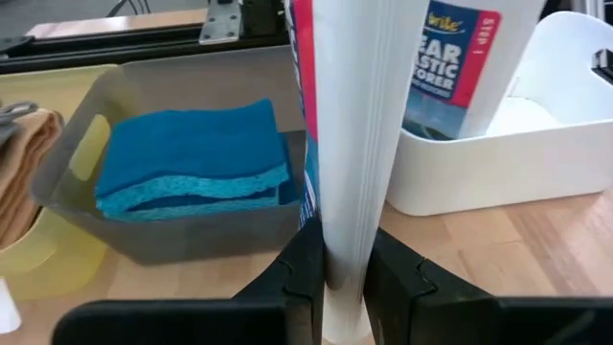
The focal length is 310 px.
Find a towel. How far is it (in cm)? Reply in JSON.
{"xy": [196, 162], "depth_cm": 17.3}
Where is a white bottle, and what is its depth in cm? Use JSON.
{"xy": [477, 30], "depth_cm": 13.3}
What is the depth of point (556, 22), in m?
0.268
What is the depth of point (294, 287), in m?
0.062
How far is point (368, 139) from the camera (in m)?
0.060
